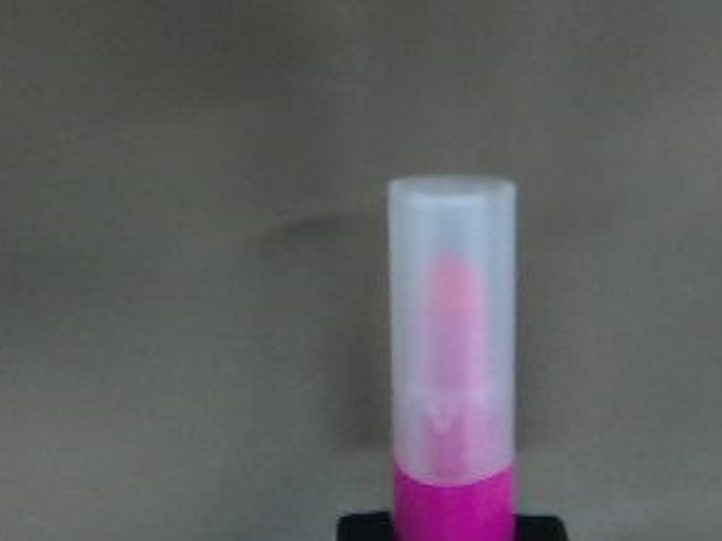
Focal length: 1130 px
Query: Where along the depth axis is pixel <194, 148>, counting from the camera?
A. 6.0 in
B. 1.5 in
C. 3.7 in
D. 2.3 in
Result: A. 6.0 in
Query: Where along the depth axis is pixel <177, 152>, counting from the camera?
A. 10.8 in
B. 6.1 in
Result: B. 6.1 in
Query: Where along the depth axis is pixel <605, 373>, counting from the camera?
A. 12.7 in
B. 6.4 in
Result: B. 6.4 in
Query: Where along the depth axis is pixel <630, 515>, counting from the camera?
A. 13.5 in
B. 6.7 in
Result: B. 6.7 in
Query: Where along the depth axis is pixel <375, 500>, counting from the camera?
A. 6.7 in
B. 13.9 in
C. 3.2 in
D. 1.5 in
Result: A. 6.7 in
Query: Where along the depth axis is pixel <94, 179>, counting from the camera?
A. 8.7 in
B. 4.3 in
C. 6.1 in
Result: C. 6.1 in
